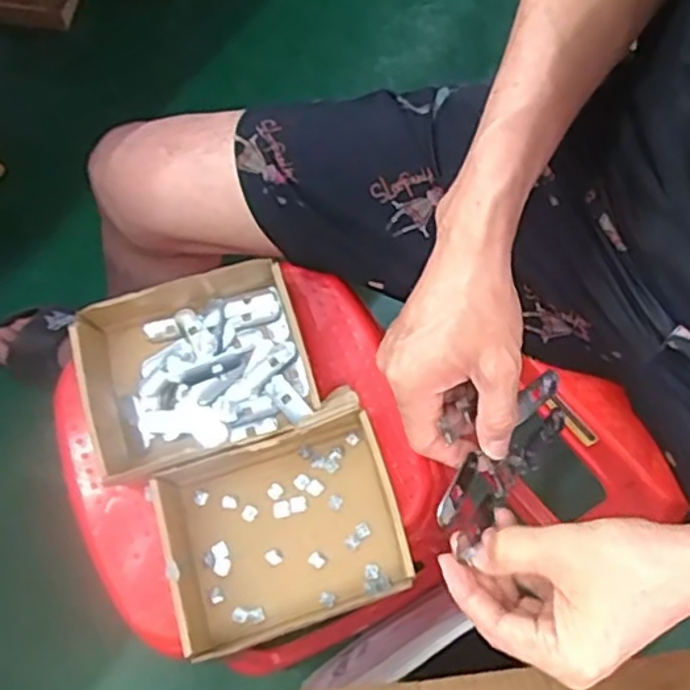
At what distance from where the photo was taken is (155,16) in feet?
4.322

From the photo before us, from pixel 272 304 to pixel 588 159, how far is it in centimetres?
29.3

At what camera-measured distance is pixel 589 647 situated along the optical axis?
382mm

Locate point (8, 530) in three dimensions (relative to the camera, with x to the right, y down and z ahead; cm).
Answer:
(-47.8, 26.4, 118.5)

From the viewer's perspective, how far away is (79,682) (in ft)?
3.556

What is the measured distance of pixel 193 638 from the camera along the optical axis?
1.808ft

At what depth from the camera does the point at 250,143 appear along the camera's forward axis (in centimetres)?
59.2

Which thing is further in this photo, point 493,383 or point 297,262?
point 297,262

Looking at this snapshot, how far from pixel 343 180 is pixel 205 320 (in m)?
0.175

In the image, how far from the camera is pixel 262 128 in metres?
0.595

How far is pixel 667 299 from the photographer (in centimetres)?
46.4

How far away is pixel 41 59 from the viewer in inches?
51.01

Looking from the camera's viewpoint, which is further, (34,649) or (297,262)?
(34,649)

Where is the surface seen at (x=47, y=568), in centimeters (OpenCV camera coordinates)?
(-41.7, 31.6, 116.9)

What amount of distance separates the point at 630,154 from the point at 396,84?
2.700ft

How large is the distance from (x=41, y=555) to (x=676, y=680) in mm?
952

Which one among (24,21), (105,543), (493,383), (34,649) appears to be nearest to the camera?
(493,383)

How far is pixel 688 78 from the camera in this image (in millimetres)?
406

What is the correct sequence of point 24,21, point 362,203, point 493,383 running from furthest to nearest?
1. point 24,21
2. point 362,203
3. point 493,383

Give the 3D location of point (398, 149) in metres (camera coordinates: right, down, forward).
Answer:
(0.041, -0.147, 0.558)

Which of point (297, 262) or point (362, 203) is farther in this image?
point (297, 262)

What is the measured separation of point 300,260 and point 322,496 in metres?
0.195

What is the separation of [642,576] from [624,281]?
201mm
